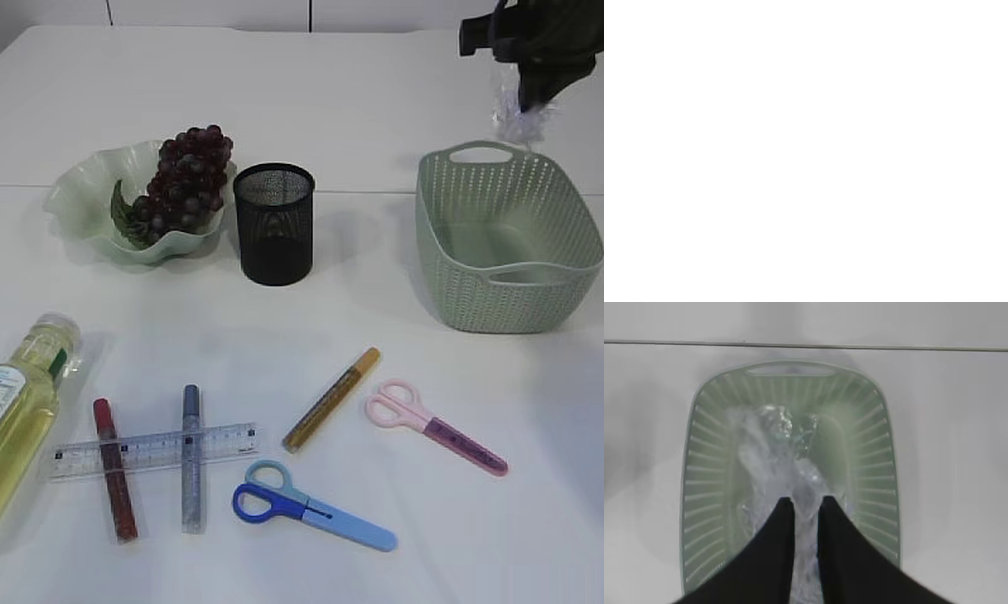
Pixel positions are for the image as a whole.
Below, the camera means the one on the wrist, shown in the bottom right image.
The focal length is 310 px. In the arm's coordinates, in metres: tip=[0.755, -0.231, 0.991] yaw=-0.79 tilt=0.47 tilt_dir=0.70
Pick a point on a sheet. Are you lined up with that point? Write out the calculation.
Sheet: pixel (775, 443)
Where the gripper would land: (792, 474)
Error right in the image ~ -0.016 m
Error up in the image ~ 0.032 m
Image right, in the arm's axes = (cos(yaw), sin(yaw)) = (cos(-0.79), sin(-0.79)) = (0.704, -0.710)
Image up, in the arm's axes = (-sin(yaw), cos(yaw)) = (0.710, 0.704)
Move = error right * image right + error up * image up = -0.016 * (0.704, -0.710) + 0.032 * (0.710, 0.704) = (0.011, 0.034) m
New position = tip + move = (0.755, -0.231) + (0.011, 0.034) = (0.766, -0.197) m
Distance to move = sqrt(0.011**2 + 0.034**2) = 0.036 m
Lined up (within 0.02 m)? 0.036 >= 0.02, so no
